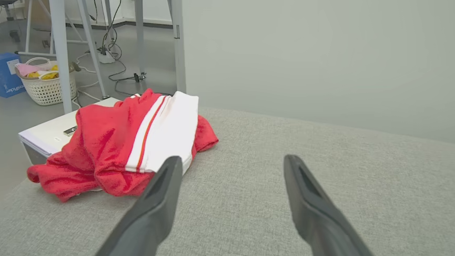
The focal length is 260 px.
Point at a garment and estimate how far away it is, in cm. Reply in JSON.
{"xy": [130, 134], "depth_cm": 28.8}
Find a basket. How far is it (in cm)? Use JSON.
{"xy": [43, 90], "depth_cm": 118.9}
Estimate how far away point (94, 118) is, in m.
0.267
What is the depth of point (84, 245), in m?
0.234
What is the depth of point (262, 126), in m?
0.421
